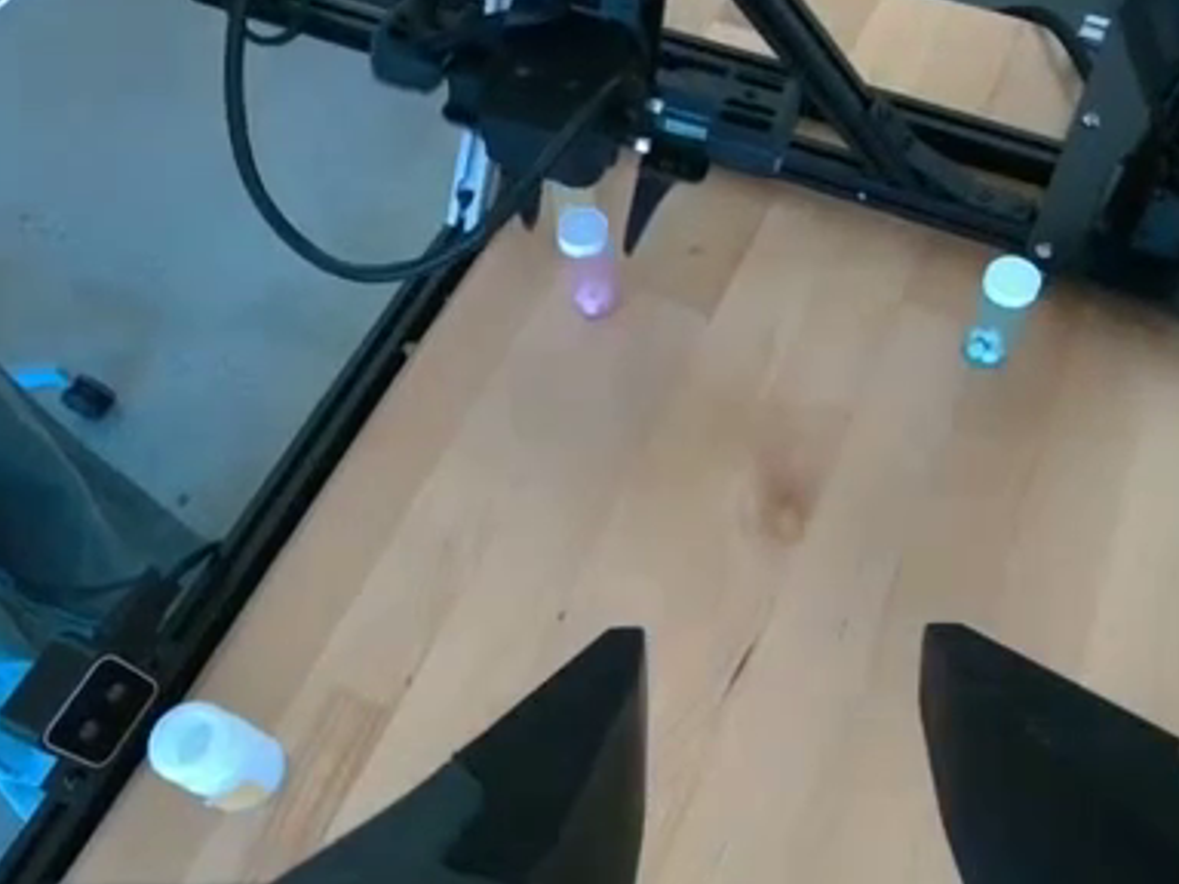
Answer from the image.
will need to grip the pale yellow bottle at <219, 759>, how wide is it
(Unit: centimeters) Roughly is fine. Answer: 4
